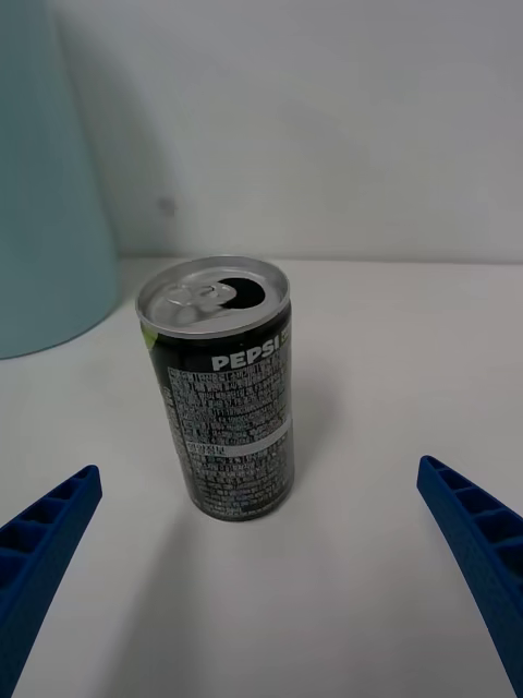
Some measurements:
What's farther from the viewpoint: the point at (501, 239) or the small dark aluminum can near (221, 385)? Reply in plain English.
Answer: Between the point at (501, 239) and the small dark aluminum can near (221, 385), the greater distance from the camera belongs to the point at (501, 239).
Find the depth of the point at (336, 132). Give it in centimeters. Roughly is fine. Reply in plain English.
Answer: The depth of the point at (336, 132) is 34 centimetres.
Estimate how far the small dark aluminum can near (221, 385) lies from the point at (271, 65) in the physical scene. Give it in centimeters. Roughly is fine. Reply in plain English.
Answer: Measured point to point, the point at (271, 65) and the small dark aluminum can near (221, 385) are 29 centimetres apart.
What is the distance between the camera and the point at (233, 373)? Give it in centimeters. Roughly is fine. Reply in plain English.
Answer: The camera depth at the point at (233, 373) is 14 centimetres.
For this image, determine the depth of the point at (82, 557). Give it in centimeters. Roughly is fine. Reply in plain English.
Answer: The estimated depth of the point at (82, 557) from the camera is 18 centimetres.
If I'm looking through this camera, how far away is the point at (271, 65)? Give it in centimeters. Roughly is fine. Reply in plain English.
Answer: The point at (271, 65) is at a depth of 32 centimetres.
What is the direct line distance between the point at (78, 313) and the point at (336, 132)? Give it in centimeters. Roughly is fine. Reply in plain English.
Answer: The vector from the point at (78, 313) to the point at (336, 132) has a length of 24 centimetres.
